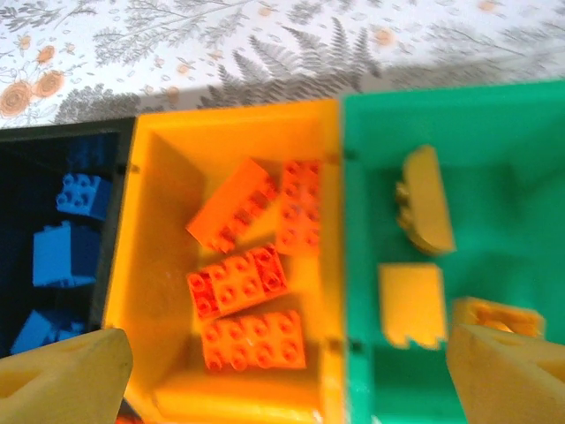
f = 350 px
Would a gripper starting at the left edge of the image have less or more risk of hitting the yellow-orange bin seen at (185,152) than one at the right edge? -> more
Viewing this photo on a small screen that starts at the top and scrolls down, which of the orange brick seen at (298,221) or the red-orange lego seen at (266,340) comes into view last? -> the red-orange lego
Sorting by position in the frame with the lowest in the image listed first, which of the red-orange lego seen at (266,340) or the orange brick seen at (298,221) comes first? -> the red-orange lego
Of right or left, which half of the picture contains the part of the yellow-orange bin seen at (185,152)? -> left
